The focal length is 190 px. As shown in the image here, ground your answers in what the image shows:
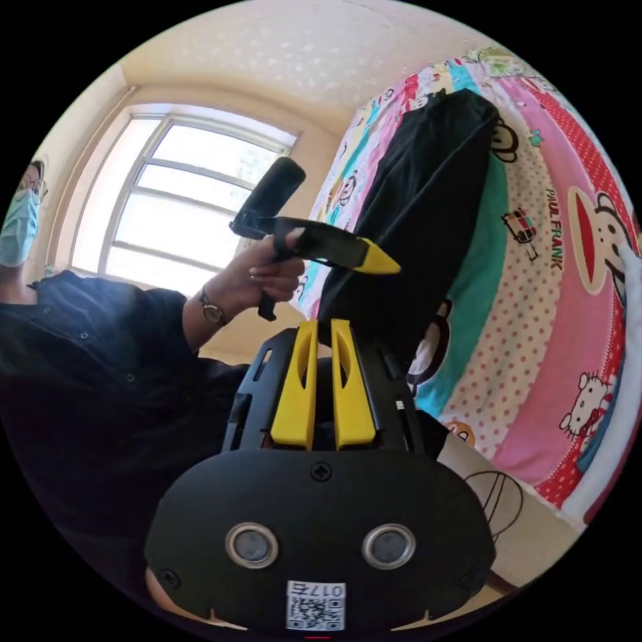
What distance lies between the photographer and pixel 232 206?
4.756 ft

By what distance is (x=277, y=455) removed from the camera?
48 millimetres

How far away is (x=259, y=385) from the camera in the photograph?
77mm

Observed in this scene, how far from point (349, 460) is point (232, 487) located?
0.035 metres

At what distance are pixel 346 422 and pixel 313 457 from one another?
21 millimetres

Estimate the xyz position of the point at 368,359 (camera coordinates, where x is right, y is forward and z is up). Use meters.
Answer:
(0.023, 0.089, -0.015)

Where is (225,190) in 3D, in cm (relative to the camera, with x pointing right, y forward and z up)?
(-90.7, 135.4, 131.3)

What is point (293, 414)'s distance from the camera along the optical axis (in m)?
0.067

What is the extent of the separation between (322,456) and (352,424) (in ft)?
0.064

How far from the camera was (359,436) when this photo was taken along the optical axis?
6.0 cm

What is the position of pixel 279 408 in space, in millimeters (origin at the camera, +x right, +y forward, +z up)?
(-16, 68, -32)

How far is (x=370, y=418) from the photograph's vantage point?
0.065m

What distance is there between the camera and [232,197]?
1413 mm

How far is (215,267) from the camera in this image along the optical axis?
5.293 ft

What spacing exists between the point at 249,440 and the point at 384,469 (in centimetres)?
4.6

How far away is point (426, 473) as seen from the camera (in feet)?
0.135
